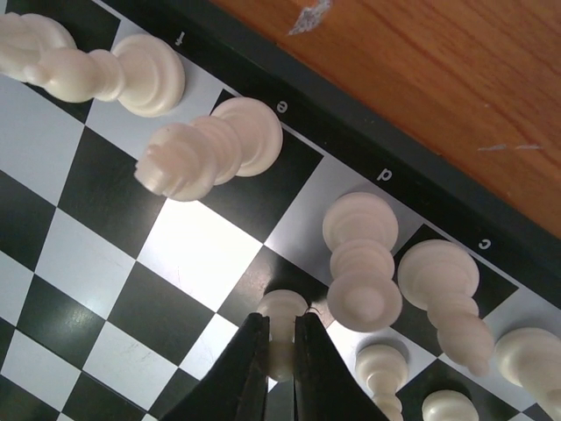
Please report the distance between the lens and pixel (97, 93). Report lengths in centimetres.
6.9 centimetres

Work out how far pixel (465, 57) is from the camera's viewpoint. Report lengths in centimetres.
9.0 centimetres

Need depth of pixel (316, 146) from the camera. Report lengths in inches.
3.5 inches

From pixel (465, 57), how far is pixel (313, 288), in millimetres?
76 millimetres

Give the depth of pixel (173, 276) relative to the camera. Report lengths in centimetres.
11.2 centimetres

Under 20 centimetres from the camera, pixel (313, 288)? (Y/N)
Y

